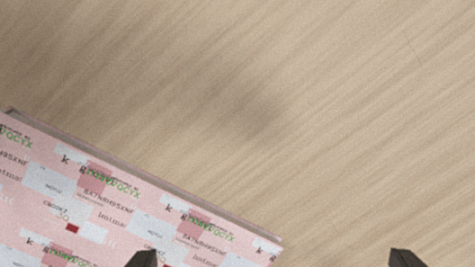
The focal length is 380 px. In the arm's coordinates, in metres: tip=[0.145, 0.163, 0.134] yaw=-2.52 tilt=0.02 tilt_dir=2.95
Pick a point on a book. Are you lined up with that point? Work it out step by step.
Book: at (87, 240)
Going straight down, the gripper lands at: (260, 159)
Error right in the image ≈ -0.098 m
Error up in the image ≈ -0.046 m
Image right, in the arm's axes = (cos(yaw), sin(yaw)) = (cos(-2.52), sin(-2.52)) = (-0.813, -0.582)
Image up, in the arm's axes = (-sin(yaw), cos(yaw)) = (0.582, -0.813)
Move = error right * image right + error up * image up = -0.098 * (-0.813, -0.582) + (-0.046) * (0.582, -0.813) = (0.053, 0.094) m
New position = tip + move = (0.145, 0.163) + (0.053, 0.094) = (0.198, 0.257) m
Distance to move = sqrt(0.053^2 + 0.094^2) = 0.108 m
Lined up (within 0.02 m)? 0.108 >= 0.02, so no
